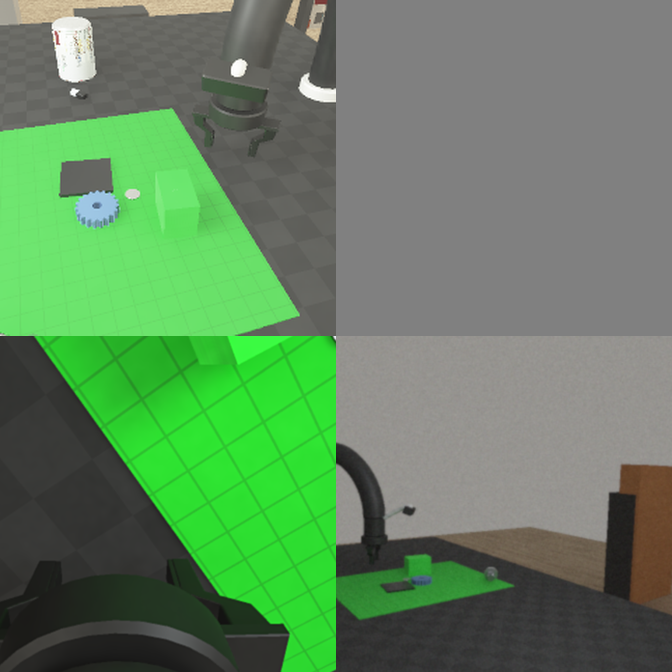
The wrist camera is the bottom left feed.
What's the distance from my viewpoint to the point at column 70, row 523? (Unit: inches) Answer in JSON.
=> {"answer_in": 7.3}
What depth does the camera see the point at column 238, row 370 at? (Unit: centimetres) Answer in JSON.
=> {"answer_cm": 16.7}
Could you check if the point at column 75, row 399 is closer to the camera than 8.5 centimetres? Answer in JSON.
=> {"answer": false}
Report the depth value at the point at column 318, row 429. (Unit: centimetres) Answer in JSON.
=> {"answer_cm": 18.6}
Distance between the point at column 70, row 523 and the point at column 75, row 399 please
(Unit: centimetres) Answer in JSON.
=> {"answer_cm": 6.8}
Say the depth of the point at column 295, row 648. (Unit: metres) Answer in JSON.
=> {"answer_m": 0.246}
